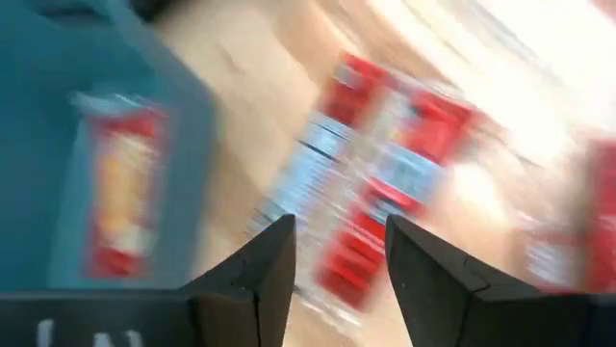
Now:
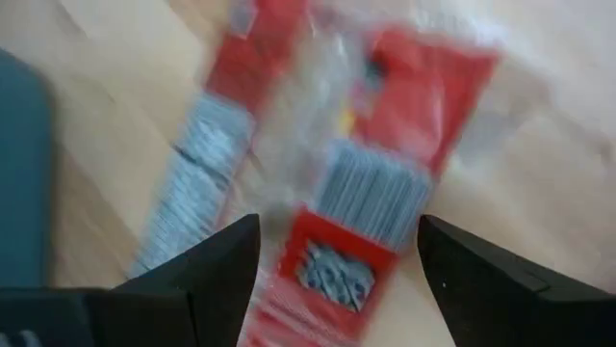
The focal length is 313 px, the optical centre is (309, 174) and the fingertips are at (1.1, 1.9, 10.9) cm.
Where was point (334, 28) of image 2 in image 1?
[395, 87]
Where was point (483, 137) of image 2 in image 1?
[462, 148]
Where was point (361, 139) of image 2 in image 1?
[407, 145]
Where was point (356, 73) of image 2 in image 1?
[405, 112]
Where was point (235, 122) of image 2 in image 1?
[338, 130]
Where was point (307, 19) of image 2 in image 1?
[382, 81]
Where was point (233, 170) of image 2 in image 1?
[336, 152]
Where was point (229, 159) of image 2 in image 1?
[333, 147]
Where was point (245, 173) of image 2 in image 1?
[343, 157]
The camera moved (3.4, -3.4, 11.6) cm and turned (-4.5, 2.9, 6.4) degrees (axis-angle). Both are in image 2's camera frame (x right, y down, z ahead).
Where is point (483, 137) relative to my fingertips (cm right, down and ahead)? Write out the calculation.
In image 1: (462, 148)
Lens distortion: small
Corrected for the turn = (462, 148) rotated by (4.5, -2.9, -6.4) degrees = (439, 108)
Shift in x = 439 - 483 = -44 px
Pixels from centre = 439 - 309 = 130 px
Depth = (focal length × move right - pixels from centre × move ahead) / shift = (313 × 3.4 - 130 × 11.6) / (-44) = (1064.2 - 1508) / (-44) = -443.8 / (-44) = 10.1 cm
Right of the camera = (x - centre x) × depth / focal length = (483 - 309) × 10.1 / 313 = 5.6 cm
Down from the camera = (y - centre y) × depth / focal length = (137 - 174) × 10.1 / 313 = -1.2 cm
Offset = (right, down, depth) - fingertips = (5.6, -1.2, 10.1) - (1.1, 1.9, 10.9) = (4.5, -3.1, -0.8) cm
Between the fingers? no
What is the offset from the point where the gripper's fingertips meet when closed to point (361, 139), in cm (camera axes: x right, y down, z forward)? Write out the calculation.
In image 1: (407, 145)
Lens distortion: small, but the shift is too small to rely on once the turn is undone
Estimated depth ≈ 12.0 cm
Right of the camera = (x - centre x) × depth / focal length = (361 - 309) × 12.0 / 313 = 2.0 cm
Down from the camera = (y - centre y) × depth / focal length = (139 - 174) × 12.0 / 313 = -1.3 cm
Offset = (right, down, depth) - fingertips = (2.0, -1.3, 12.0) - (1.1, 1.9, 10.9) = (0.9, -3.2, 1.1) cm
Between the fingers? no
